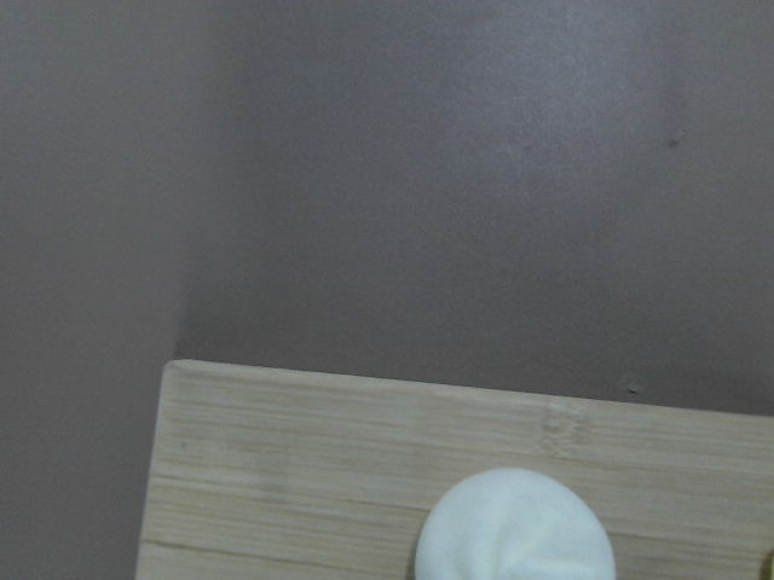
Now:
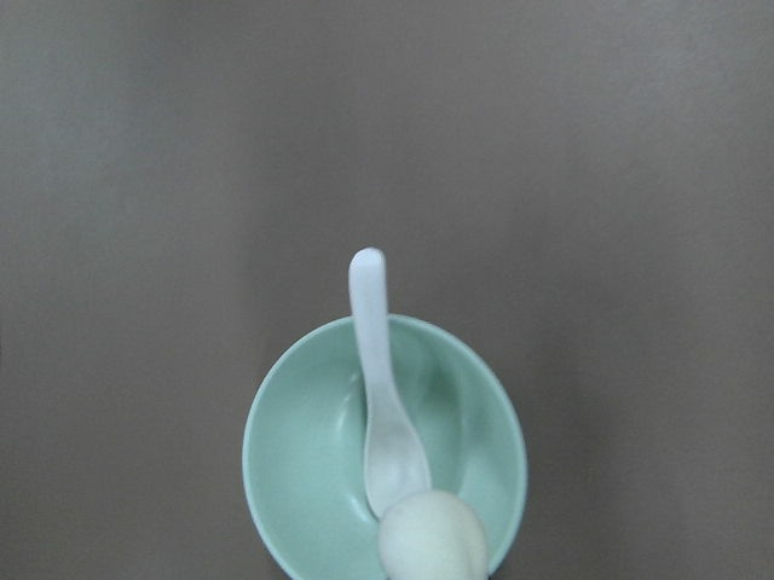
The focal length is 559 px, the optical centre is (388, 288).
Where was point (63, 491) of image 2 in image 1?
out of view
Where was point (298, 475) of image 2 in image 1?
out of view
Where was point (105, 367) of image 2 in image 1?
out of view
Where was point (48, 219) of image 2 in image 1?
out of view
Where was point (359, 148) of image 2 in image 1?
out of view
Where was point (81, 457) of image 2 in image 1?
out of view
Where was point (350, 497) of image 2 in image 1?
out of view
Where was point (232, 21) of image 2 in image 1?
out of view
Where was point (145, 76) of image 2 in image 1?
out of view
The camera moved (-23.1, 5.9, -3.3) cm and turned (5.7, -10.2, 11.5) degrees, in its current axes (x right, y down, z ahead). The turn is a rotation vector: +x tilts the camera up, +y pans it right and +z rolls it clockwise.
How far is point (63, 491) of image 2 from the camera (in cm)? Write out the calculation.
Match in image 1: out of view, so can't triangulate
Depth ≈ 36.7 cm
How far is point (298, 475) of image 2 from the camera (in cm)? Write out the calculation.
Match in image 1: out of view, so can't triangulate
Depth ≈ 29.3 cm
